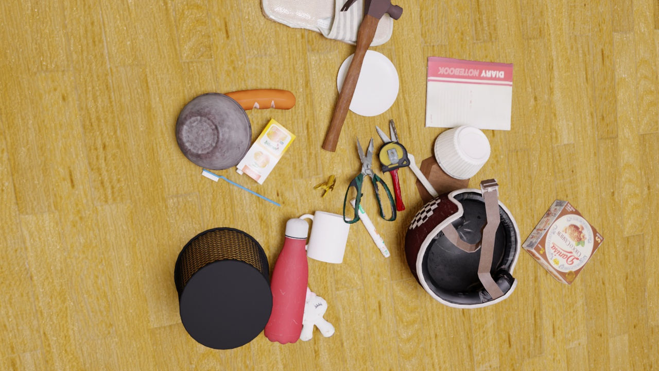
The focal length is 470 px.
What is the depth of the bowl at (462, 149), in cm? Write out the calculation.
Edge pixels: (433, 152), (490, 152)
Real span across the view: about 12.0 cm
Apparent span = 490 - 433 = 57 px
Depth = focal length * real span / apparent span = 470 * 12.0 / 57 = 98.9 cm
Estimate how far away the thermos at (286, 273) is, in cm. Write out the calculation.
Edge pixels: (297, 218), (281, 344)
Real span across the view: about 24.6 cm
Apparent span = sqrt((297 - 281)^2 + (344 - 218)^2) = 127 px
Depth = focal length * real span / apparent span = 470 * 24.6 / 127 = 91.0 cm
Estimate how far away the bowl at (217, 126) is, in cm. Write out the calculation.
Edge pixels: (213, 92), (213, 169)
Real span across the view: about 14.0 cm
Apparent span = 169 - 92 = 77 px
Depth = focal length * real span / apparent span = 470 * 14.0 / 77 = 85.5 cm
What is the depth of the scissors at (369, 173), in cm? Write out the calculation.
Edge pixels: (356, 139), (393, 221)
Real span across the view: about 18.6 cm
Apparent span = sqrt((393 - 356)^2 + (221 - 139)^2) = 90 px
Depth = focal length * real span / apparent span = 470 * 18.6 / 90 = 97.1 cm
